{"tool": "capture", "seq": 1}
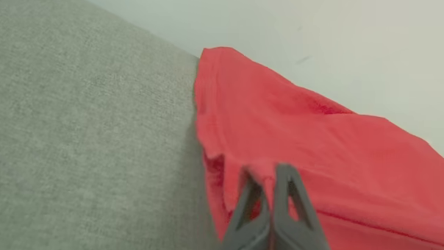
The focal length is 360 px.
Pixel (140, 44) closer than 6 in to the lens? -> No.
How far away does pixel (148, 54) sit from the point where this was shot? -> 10.5 in.
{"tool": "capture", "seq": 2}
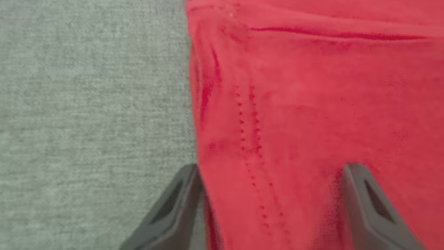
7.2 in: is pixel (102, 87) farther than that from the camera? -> No.
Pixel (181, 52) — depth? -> 5.0 in.
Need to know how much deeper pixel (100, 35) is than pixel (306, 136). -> 0.9 in.
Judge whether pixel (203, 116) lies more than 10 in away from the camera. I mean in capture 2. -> No.
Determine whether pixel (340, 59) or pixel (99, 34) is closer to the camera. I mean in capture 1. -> Pixel (99, 34).
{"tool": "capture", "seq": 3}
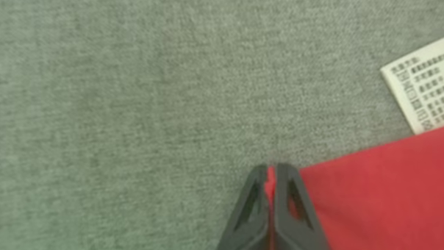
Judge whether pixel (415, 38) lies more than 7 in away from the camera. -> No.
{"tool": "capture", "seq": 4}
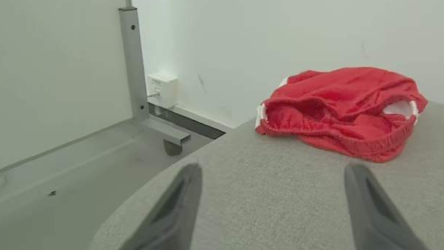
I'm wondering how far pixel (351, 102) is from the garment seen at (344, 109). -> 0.4 in.
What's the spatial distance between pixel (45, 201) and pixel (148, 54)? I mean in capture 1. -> 6.0 in.
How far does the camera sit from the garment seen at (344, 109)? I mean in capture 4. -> 16.0 in.
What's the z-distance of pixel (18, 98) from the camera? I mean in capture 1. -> 6.6 in.
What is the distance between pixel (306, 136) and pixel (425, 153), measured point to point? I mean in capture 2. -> 1.5 in.
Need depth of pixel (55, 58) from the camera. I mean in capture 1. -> 8.0 in.
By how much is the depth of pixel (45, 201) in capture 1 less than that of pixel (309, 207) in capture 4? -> 6.1 in.
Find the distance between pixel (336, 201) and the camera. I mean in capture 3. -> 3.6 in.
